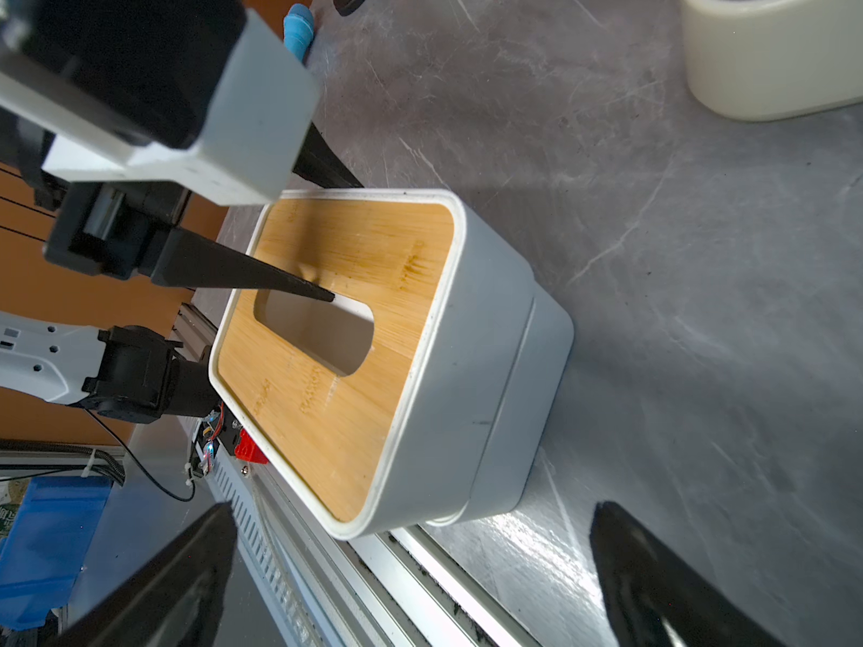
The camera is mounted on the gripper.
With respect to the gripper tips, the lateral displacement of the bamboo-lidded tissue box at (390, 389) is 1 cm left.
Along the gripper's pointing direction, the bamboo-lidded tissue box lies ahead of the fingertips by 5 cm.
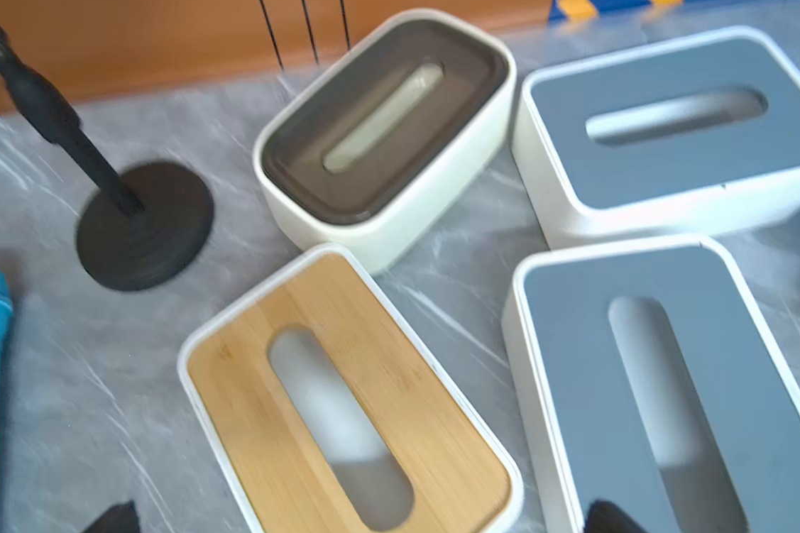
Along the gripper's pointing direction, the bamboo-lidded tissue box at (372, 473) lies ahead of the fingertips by 12 cm.
